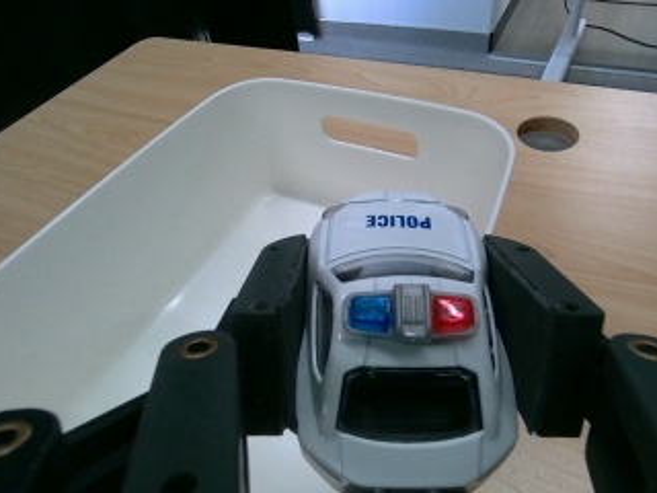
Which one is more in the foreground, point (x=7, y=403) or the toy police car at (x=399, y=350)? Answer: toy police car at (x=399, y=350)
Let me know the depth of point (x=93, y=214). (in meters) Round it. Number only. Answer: 0.25
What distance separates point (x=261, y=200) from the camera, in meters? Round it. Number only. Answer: 0.36
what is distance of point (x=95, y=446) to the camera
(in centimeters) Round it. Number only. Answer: 6
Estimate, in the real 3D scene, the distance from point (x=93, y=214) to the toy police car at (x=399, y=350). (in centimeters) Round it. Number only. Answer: 23
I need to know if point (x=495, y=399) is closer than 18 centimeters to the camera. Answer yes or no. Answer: yes
